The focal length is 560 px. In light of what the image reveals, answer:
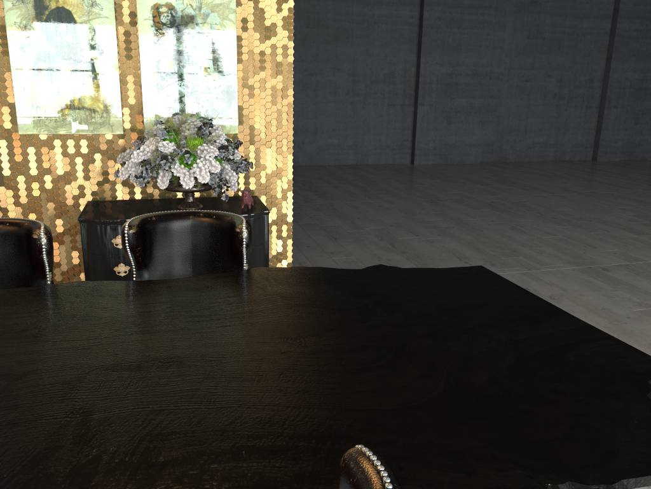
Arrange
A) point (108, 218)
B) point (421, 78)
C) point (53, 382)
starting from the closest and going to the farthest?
point (53, 382), point (108, 218), point (421, 78)

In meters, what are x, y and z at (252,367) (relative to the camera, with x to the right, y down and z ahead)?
(-0.18, 0.33, 1.43)

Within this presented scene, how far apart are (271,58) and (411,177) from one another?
6.42m

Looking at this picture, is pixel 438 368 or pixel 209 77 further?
pixel 209 77

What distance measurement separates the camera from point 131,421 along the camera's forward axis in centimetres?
119

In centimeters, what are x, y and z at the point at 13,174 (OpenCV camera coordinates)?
(-229, -47, 413)

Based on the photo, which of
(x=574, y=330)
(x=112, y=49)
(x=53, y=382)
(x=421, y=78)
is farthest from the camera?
(x=421, y=78)

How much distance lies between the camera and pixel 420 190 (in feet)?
30.0

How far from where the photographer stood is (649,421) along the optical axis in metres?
1.23

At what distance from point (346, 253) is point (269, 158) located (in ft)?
4.77

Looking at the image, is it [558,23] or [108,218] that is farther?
[558,23]

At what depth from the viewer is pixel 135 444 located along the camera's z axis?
3.66ft

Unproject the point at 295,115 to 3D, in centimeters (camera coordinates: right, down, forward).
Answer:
(-60, -249, 1140)

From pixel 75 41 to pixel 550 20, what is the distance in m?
11.3

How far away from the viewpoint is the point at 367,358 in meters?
1.49

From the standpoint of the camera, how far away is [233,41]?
429cm

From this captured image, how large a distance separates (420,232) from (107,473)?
5.70m

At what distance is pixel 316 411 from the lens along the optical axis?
1.25 metres

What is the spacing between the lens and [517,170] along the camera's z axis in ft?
38.4

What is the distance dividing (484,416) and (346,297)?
75cm

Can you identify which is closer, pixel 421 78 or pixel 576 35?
pixel 421 78

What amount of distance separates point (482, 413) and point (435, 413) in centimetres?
11

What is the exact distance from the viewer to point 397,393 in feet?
4.34
